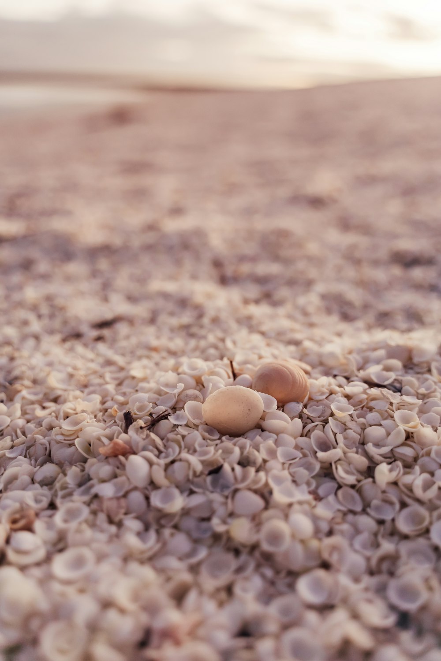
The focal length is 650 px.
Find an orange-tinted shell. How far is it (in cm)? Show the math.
Pixel: (282, 381)
Edges: (254, 374), (308, 388)
Apparent span = sqrt((308 - 254)**2 + (388 - 374)**2) = 56 px
Actual span ~ 2.0 cm
Depth = focal length * actual span / apparent span = 650 * 2.0 / 56 = 23.2 cm
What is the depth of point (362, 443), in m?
0.22
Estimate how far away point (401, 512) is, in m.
0.20
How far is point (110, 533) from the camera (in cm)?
19.3
